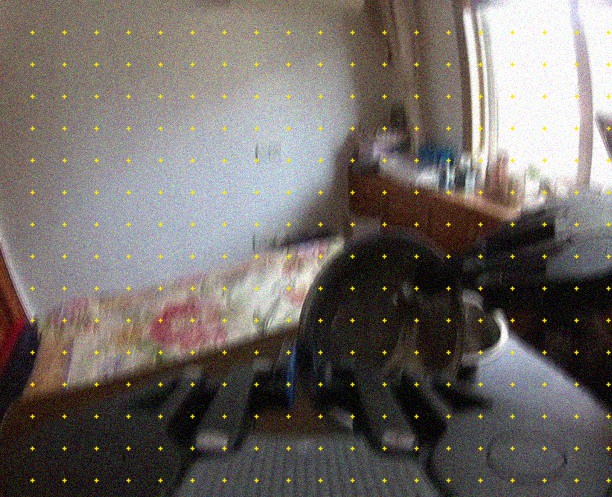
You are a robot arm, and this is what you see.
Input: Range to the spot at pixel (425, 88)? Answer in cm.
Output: 173 centimeters
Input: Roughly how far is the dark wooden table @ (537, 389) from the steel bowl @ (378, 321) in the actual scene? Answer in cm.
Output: 23 centimeters
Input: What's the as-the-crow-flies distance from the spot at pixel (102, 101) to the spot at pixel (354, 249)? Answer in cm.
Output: 190 centimeters
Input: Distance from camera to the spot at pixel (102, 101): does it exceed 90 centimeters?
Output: yes
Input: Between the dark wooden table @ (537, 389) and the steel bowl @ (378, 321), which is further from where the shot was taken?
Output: the dark wooden table
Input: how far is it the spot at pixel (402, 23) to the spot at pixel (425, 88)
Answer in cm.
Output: 46 centimeters
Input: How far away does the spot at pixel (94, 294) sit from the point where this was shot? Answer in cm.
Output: 170 centimeters
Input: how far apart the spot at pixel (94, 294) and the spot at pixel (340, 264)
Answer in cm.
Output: 207 centimeters
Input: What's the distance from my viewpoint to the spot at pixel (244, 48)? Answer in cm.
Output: 162 centimeters
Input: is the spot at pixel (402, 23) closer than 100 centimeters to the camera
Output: no
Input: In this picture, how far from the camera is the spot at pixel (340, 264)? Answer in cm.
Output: 18 centimeters
